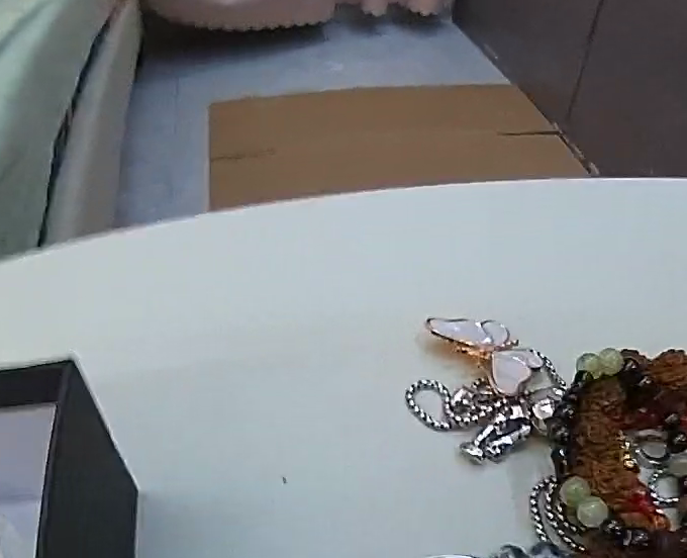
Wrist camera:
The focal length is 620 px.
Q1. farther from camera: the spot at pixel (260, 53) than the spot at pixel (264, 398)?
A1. Yes

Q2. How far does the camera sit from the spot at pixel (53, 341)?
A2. 20.9 centimetres

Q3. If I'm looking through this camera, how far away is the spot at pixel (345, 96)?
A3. 128.2 centimetres

